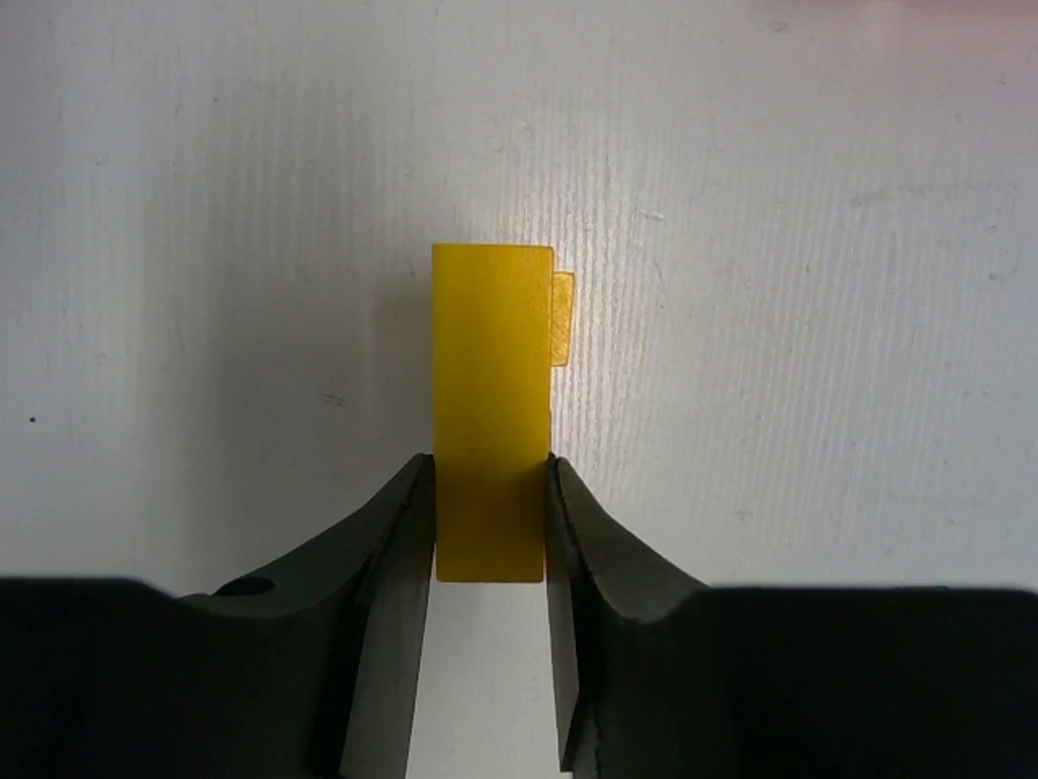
Query: I'm curious how wide the yellow bar at (492, 291) is. Measure in centimeters. Reply in plain English.
Result: The real-world width of the yellow bar at (492, 291) is close to 2.4 centimeters.
Query: Give me the range from the camera to the yellow bar at (492, 291). Measure in centimeters. Reply in plain English.
Result: The distance from the camera to the yellow bar at (492, 291) is 13.0 centimeters.
Query: Length of the yellow bar at (492, 291) (longest side) (centimeters)? Reply in plain English.
Result: At full length, the yellow bar at (492, 291) measures close to 7.2 centimeters.
